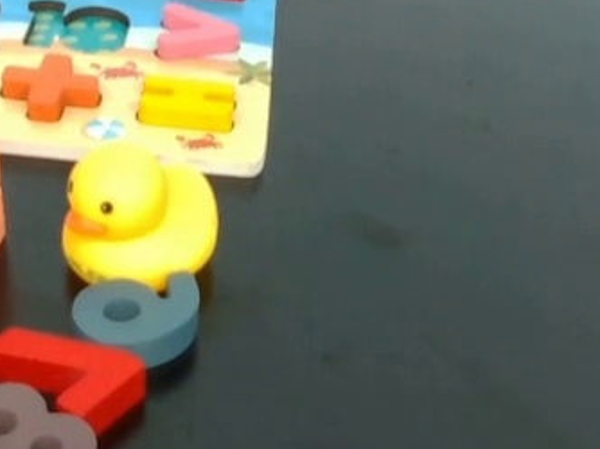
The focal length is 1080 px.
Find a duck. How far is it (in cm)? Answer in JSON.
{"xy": [141, 216], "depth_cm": 26.9}
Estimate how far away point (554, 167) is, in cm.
35.2
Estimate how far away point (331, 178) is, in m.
0.34
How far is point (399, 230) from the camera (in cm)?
31.9
